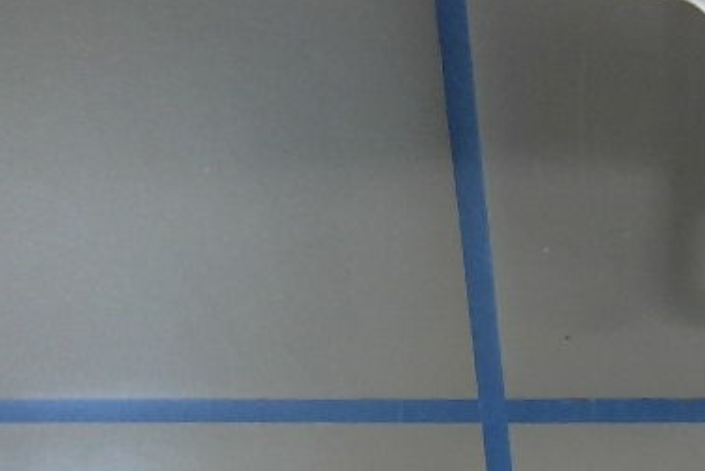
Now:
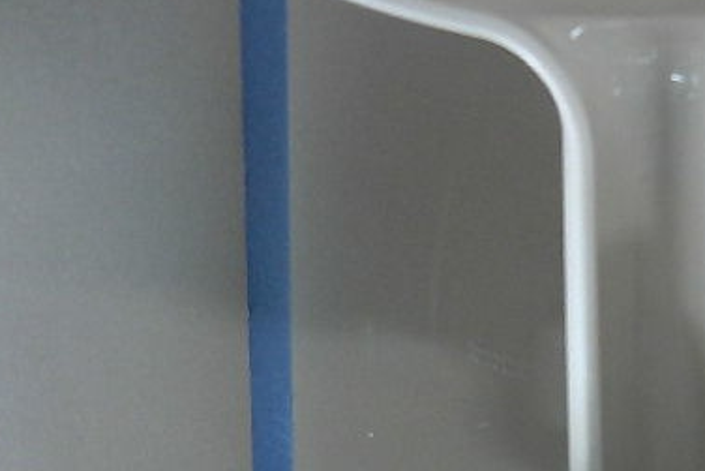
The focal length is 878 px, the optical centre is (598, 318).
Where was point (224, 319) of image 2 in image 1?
[437, 173]
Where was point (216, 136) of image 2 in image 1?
[420, 38]
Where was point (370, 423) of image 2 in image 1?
[545, 241]
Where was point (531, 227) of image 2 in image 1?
[646, 75]
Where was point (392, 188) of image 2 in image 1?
[543, 59]
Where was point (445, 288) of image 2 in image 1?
[588, 130]
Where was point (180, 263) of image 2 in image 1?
[404, 135]
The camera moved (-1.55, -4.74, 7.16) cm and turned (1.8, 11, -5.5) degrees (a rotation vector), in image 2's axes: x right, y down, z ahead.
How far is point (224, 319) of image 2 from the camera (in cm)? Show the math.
In image 1: (437, 173)
Lens distortion: small
Corrected for the turn = (437, 173) rotated by (-1.8, -11, 5.5) degrees = (270, 170)
Disparity in y = 170 - 319 = -149 px
Pixels from centre = 170 - 318 = -148 px
Depth = (focal length * move down - pixels from centre * move ahead) / disparity = (878 * (-4.74) - (-148) * 7.16) / (-149) = (-4161.72 - (-1059.68)) / (-149) = -3102.04 / (-149) = 20.8 cm
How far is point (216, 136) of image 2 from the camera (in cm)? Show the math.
In image 1: (420, 38)
Lens distortion: small
Corrected for the turn = (420, 38) rotated by (-1.8, -11, 5.5) degrees = (267, 28)
Disparity in y = 28 - 136 = -108 px
Pixels from centre = 28 - 318 = -290 px
Depth = (focal length * move down - pixels from centre * move ahead) / disparity = (878 * (-4.74) - (-290) * 7.16) / (-108) = (-4161.72 - (-2076.4)) / (-108) = -2085.32 / (-108) = 19.3 cm
